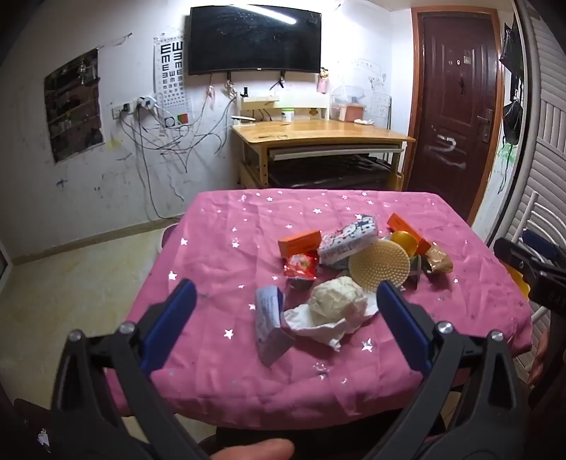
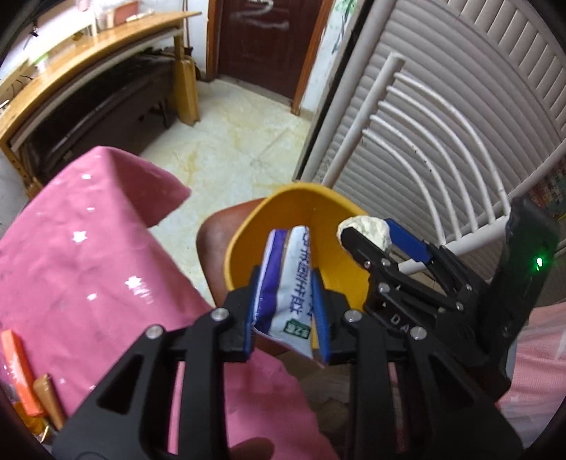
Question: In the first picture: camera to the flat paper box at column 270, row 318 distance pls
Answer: 168 mm.

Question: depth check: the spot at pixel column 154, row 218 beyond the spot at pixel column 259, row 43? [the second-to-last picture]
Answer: Yes.

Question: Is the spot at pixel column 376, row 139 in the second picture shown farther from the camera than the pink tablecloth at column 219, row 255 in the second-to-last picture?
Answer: Yes.

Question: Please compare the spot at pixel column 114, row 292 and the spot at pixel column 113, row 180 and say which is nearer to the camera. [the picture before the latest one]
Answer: The spot at pixel column 114, row 292.

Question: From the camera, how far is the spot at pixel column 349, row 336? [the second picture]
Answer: 70 mm.

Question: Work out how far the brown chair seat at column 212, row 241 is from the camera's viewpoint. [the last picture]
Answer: 504 mm.

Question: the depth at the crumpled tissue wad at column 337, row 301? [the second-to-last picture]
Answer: 177 mm.

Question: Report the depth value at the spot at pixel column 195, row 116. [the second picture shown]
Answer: 1180 mm.

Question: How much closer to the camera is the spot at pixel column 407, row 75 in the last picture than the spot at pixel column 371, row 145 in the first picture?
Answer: 747 mm.

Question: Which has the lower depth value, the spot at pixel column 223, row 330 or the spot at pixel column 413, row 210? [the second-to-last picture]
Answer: The spot at pixel column 223, row 330.

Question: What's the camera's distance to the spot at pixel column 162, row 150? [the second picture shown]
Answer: 1084 mm.

